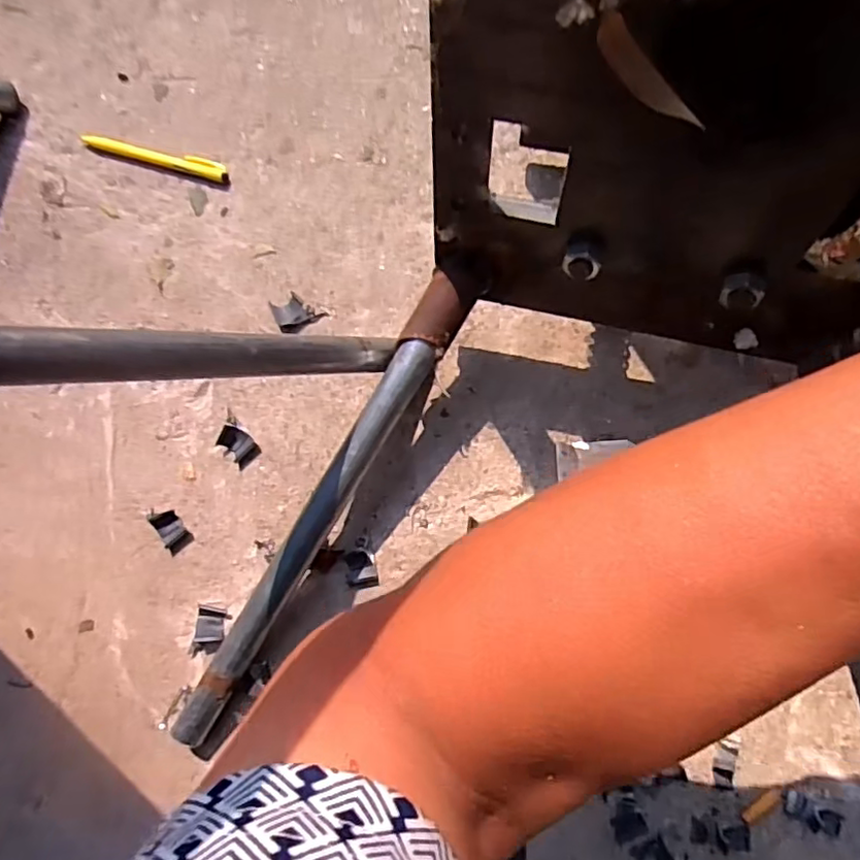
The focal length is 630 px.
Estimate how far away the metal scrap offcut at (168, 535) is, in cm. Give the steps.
Edges: (151, 513), (179, 552)
True size parallel to the image plane ≈ 3.7 cm
Size in the image = sqrt((179 - 151)^2 + (552 - 513)^2) = 48 px
Distance = focal length * true size / size in the image = 630 * 3.7 / 48 = 48.6 cm
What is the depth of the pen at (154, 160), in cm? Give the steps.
Edges: (81, 136), (229, 176)
True size parallel to the image plane ≈ 12.4 cm
Size in the image = sqrt((229 - 81)^2 + (176 - 136)^2) = 153 px
Distance = focal length * true size / size in the image = 630 * 12.4 / 153 = 51.1 cm
